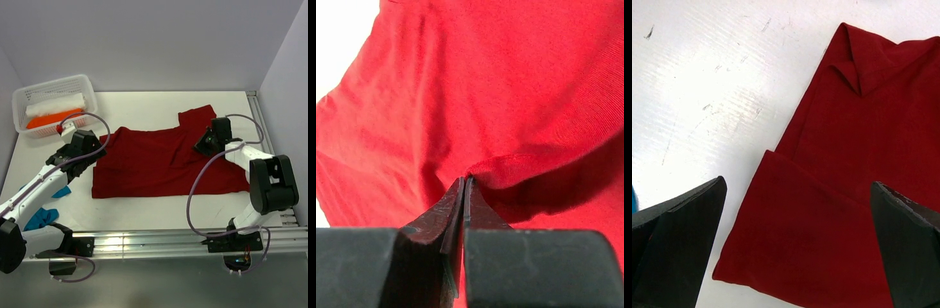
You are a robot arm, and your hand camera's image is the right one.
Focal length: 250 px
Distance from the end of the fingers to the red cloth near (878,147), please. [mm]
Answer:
168 mm
